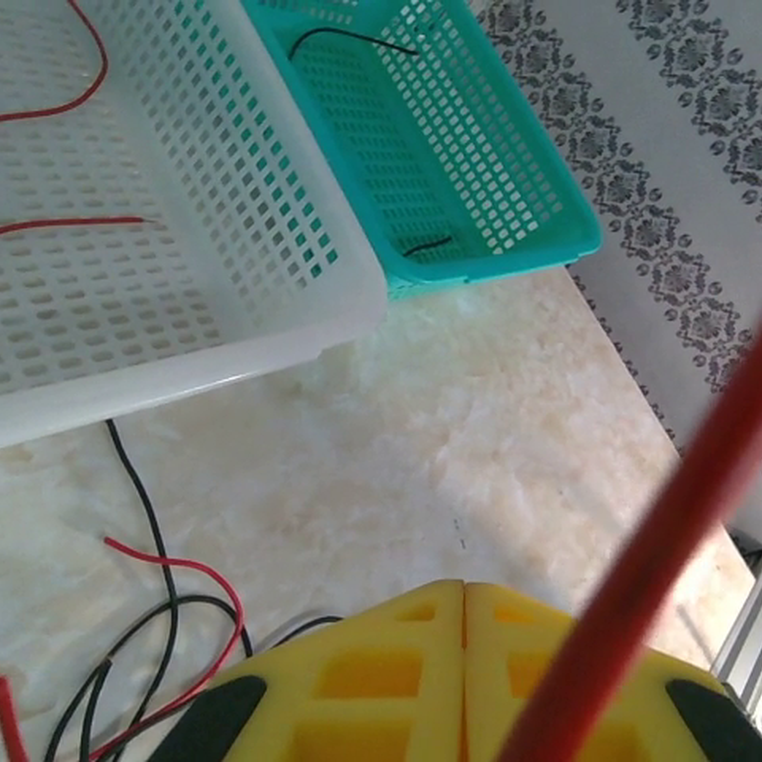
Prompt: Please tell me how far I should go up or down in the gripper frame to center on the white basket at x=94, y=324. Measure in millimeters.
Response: 44 down

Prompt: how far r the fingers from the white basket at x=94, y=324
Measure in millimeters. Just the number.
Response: 316

